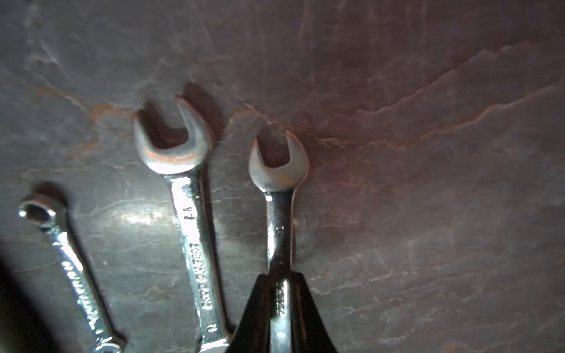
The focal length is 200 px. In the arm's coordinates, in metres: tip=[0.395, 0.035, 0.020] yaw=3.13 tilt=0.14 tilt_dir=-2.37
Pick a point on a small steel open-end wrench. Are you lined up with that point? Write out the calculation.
Small steel open-end wrench: pixel (280, 213)
Going straight down, the gripper lands at: (280, 286)
Offset right in the picture ≈ 0.001 m
Offset up in the picture ≈ 0.035 m
Picture right, in the arm's axes = (cos(yaw), sin(yaw)) = (cos(3.13), sin(3.13)) = (-1.000, 0.012)
Picture up, in the arm's axes = (-sin(yaw), cos(yaw)) = (-0.012, -1.000)
Move = offset right × picture right + offset up × picture up = 0.001 × (-1.000, 0.012) + 0.035 × (-0.012, -1.000) = (-0.001, -0.035) m
Target = tip + move = (0.395, 0.035) + (-0.001, -0.035) = (0.394, 0.000) m
Distance to move = √((-0.001)² + (-0.035)²) = 0.035 m
Lined up (within 0.02 m)? 0.035 ≥ 0.02, so no
